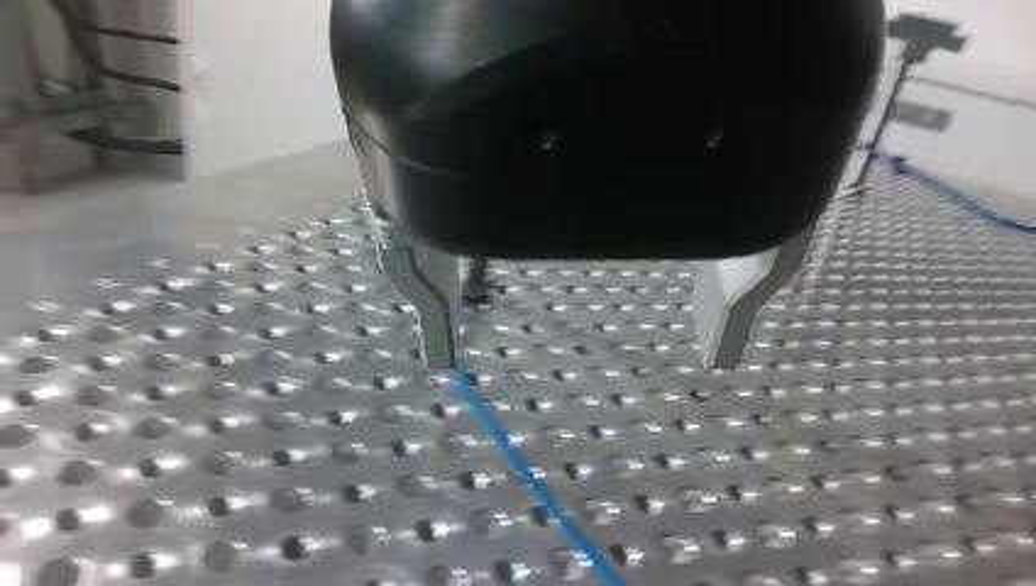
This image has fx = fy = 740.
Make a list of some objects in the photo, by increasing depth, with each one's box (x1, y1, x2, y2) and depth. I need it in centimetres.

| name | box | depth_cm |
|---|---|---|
| blue cable | [450, 369, 623, 586] | 19.4 |
| blue cable | [872, 151, 1036, 234] | 54.7 |

